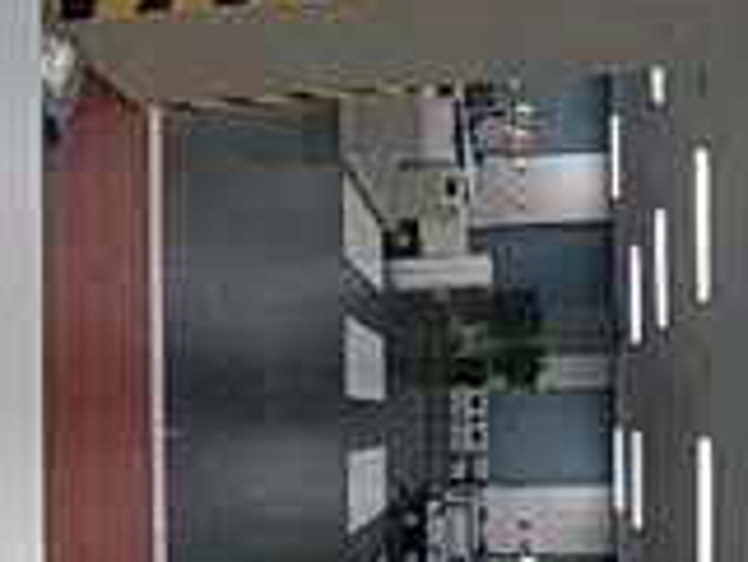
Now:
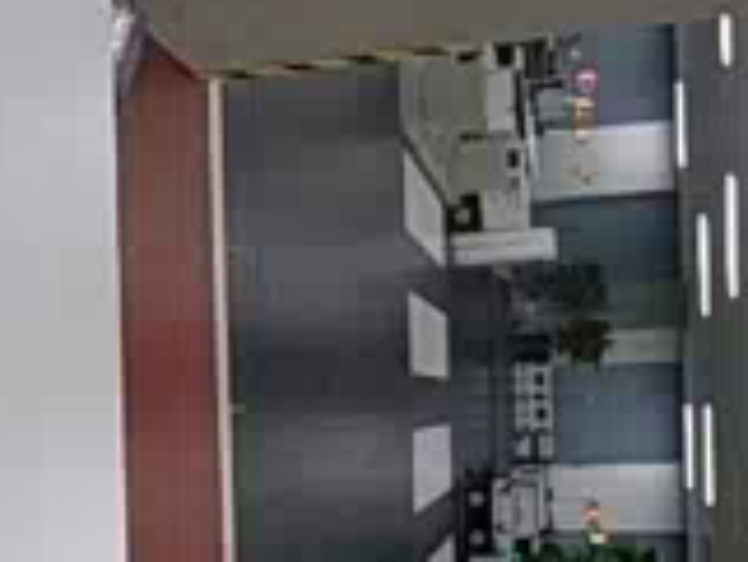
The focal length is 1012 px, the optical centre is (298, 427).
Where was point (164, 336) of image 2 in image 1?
[101, 359]
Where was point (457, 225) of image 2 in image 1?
[396, 250]
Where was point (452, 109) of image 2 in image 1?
[393, 138]
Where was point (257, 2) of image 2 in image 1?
[198, 40]
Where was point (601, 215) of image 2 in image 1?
[536, 244]
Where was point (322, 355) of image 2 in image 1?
[259, 377]
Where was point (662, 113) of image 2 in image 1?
[597, 146]
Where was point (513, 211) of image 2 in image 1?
[451, 237]
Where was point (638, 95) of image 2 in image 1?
[575, 128]
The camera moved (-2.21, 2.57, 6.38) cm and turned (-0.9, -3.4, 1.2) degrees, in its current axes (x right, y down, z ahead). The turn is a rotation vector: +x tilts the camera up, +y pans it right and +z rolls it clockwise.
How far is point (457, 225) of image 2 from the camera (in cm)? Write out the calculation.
Same point in image 1: (396, 250)
Lens distortion: small
With the camera's turn undone = (396, 250) rotated by (0.9, 3.4, -1.2) degrees = (453, 230)
Disparity in y = 230 - 225 = 5 px, too small to triangulate
Depth by eye ≈ 918.0 cm
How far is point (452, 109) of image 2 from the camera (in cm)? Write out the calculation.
Same point in image 1: (393, 138)
Lens distortion: small
With the camera's turn undone = (393, 138) rotated by (0.9, 3.4, -1.2) degrees = (448, 116)
Disparity in y = 116 - 109 = 7 px, too small to triangulate
Depth by eye ≈ 726.9 cm
